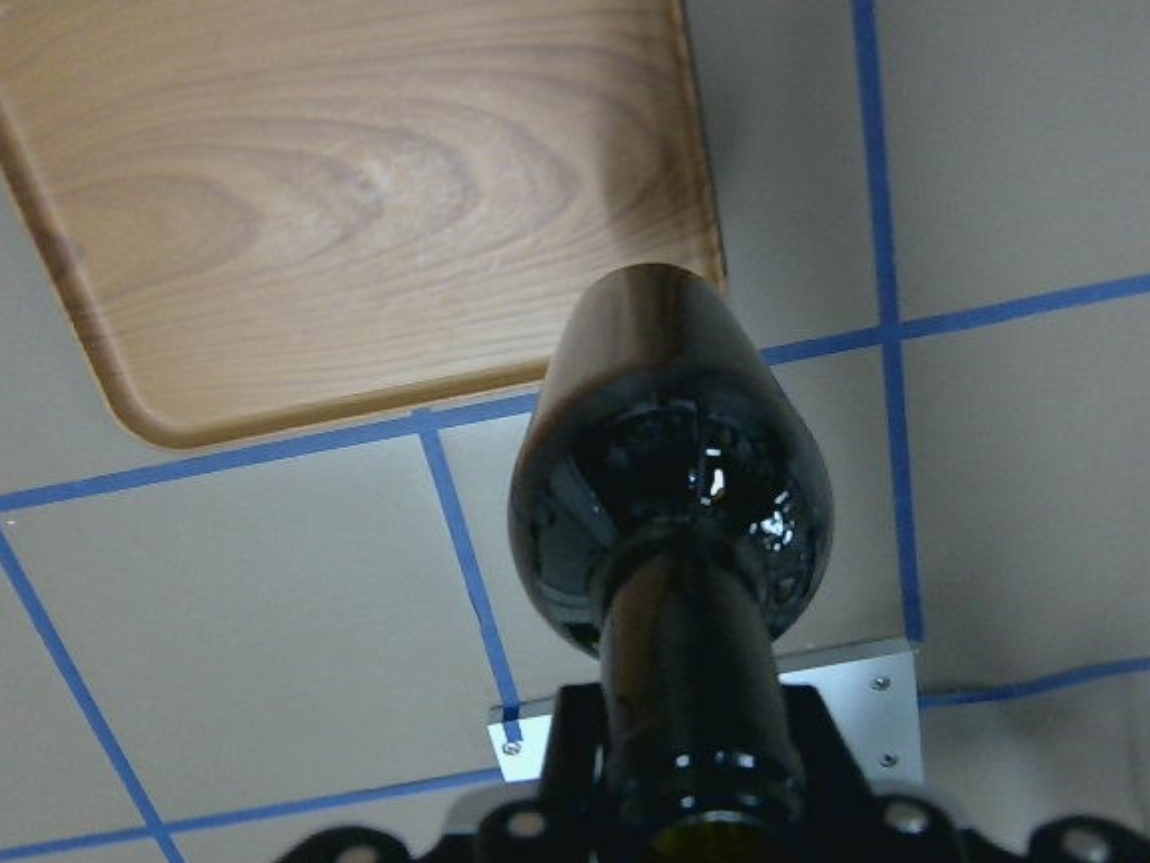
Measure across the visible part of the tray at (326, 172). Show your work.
True span: about 31.2 cm
Opposite edges: (27, 221), (695, 103)
Apparent span = sqrt((695 - 27)^2 + (221 - 103)^2) = 678 px
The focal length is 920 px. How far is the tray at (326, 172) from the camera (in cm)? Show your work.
Distance from the camera = focal length * true span / apparent span = 920 * 31.2 / 678 = 42.3 cm
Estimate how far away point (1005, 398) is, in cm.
48.2
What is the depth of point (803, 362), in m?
0.470
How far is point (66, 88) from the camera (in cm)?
40.3
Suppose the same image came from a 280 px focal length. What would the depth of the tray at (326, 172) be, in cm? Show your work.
Distance from the camera = focal length * true span / apparent span = 280 * 31.2 / 678 = 12.9 cm
